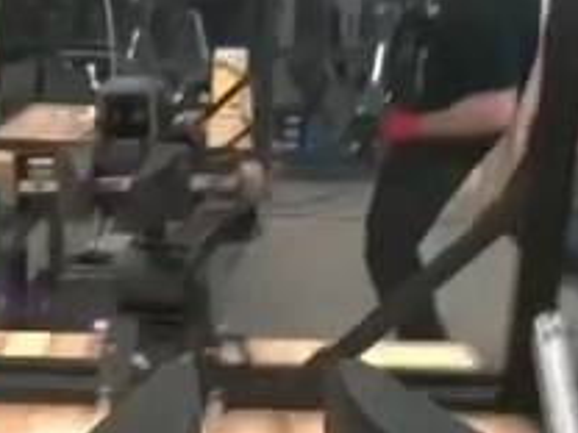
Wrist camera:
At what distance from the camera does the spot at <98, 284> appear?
Its depth is about 2.954m.

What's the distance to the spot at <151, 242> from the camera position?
The spot at <151, 242> sits about 0.850m away.

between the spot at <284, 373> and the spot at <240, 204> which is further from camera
My answer is the spot at <284, 373>.

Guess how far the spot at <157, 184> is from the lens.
Estimated at 0.703m.

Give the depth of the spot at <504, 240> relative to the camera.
About 0.950m.

